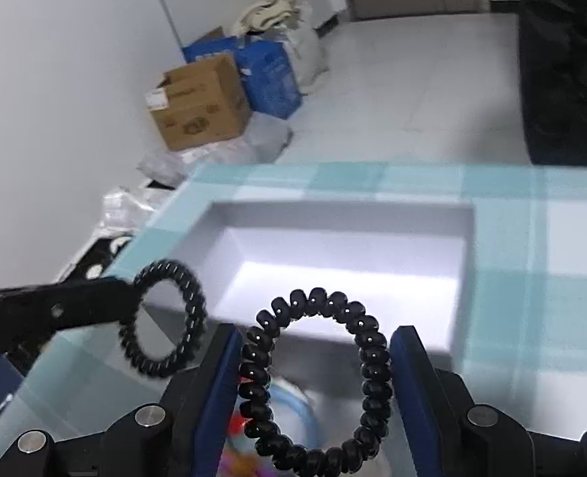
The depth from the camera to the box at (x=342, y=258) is eleven inches.
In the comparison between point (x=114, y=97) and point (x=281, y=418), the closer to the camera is point (x=281, y=418).
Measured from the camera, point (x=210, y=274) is twelve inches away.
